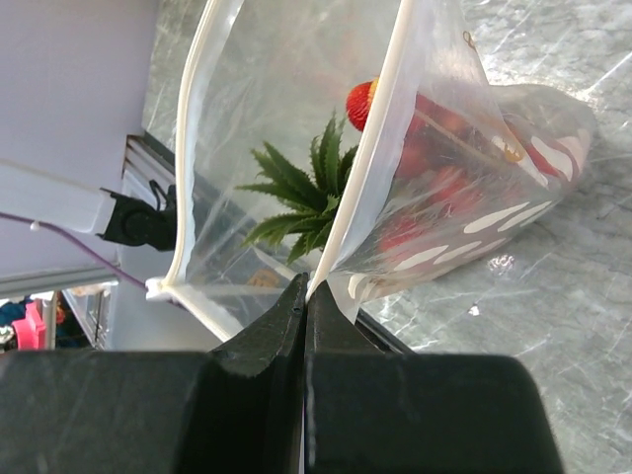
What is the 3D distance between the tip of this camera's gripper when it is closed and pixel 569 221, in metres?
0.231

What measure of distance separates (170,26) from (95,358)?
733 mm

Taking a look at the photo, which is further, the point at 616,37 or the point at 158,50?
the point at 158,50

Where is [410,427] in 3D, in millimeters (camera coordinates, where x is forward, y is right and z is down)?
(30, 7, 15)

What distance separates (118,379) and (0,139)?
798 millimetres

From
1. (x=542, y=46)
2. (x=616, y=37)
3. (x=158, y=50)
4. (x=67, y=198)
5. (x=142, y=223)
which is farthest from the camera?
(x=158, y=50)

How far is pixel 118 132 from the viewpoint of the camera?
746mm

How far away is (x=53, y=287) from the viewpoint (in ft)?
2.506

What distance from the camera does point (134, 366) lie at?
3.3 centimetres

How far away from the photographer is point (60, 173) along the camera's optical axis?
710 mm

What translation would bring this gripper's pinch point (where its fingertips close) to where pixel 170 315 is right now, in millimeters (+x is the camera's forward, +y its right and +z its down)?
(565, -278, 130)

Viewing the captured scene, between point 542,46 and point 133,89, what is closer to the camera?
point 542,46

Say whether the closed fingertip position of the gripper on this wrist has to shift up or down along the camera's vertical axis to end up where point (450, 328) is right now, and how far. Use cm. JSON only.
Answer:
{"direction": "down", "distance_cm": 6.6}

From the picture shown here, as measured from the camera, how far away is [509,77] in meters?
0.301

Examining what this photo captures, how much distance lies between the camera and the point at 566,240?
0.285 m

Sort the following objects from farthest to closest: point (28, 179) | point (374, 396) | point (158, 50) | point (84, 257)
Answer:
point (84, 257) > point (158, 50) > point (28, 179) > point (374, 396)

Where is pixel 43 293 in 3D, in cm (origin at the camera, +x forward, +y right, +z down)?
(75.6, -55.1, 11.6)

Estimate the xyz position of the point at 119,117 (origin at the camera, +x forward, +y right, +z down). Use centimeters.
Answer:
(73.4, -38.8, -22.5)

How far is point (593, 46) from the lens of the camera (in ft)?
0.867

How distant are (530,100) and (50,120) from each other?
2.403 feet

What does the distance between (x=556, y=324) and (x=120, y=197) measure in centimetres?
50.4

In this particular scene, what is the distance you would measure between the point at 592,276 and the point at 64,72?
0.784 meters

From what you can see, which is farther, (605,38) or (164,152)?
(164,152)

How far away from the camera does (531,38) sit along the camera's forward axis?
28.9 centimetres

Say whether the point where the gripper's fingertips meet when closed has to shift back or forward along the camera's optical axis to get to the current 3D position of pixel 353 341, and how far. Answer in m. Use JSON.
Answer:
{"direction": "back", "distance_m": 0.066}

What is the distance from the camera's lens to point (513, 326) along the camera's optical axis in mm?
315

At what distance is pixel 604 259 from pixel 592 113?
10.3cm
